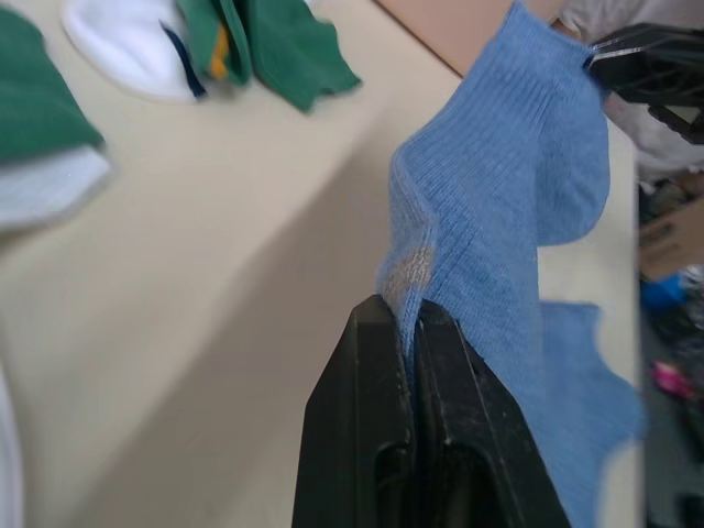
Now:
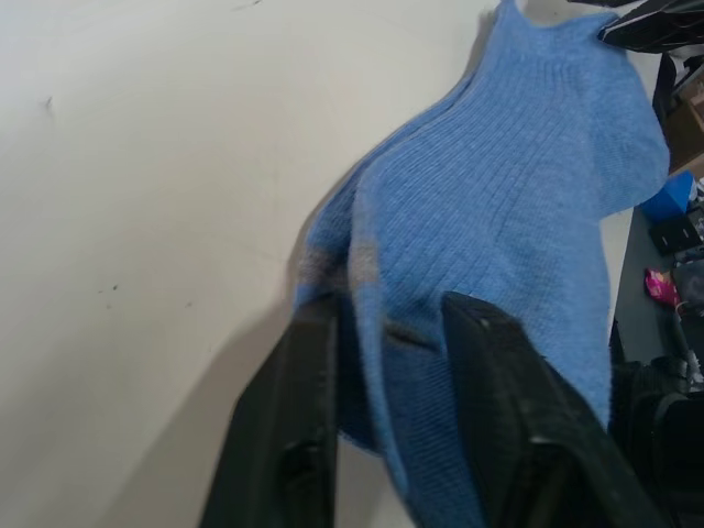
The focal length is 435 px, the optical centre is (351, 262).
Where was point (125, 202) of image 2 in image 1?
out of view
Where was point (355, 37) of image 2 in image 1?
hidden
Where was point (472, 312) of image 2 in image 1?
on the gripper
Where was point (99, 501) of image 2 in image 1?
out of view
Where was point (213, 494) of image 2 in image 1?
on the gripper
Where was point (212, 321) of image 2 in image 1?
out of view
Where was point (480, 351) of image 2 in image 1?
on the gripper
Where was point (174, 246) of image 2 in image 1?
out of view
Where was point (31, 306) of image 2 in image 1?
out of view
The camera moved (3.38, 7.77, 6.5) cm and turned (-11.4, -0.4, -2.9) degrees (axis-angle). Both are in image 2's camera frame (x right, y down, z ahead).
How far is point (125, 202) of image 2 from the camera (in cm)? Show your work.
Same point in image 1: out of view, so can't triangulate
Depth by eye ≈ 9.5 cm
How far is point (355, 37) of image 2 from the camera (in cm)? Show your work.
Same point in image 1: hidden, so can't triangulate
Depth by eye ≈ 15.1 cm
